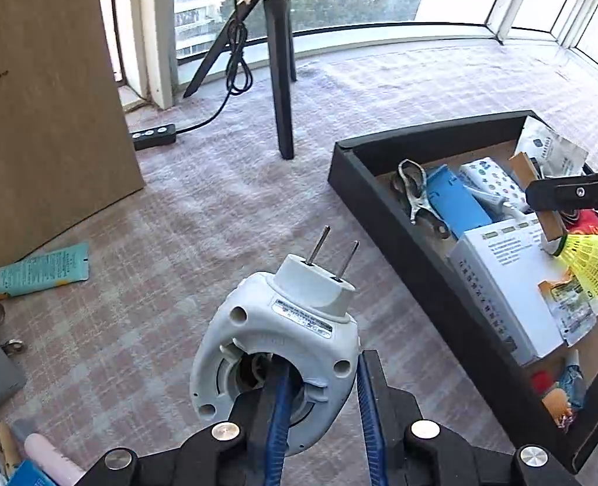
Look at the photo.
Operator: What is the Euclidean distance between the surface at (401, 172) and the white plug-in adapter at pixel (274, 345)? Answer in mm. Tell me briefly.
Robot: Close to 255 mm.
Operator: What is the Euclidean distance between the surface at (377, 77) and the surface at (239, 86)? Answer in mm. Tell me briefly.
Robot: Close to 204 mm.
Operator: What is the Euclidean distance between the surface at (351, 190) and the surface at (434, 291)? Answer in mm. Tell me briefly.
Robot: Close to 112 mm.
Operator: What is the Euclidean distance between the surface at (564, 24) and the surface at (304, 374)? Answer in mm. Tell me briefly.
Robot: Close to 1713 mm.
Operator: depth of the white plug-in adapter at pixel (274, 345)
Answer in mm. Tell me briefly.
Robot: 102 mm.
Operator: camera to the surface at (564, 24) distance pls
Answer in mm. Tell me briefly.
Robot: The depth is 989 mm.
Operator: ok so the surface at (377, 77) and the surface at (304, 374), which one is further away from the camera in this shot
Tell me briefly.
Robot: The surface at (377, 77) is farther.
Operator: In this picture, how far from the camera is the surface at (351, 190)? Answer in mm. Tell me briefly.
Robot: The camera is 304 mm from the surface at (351, 190).
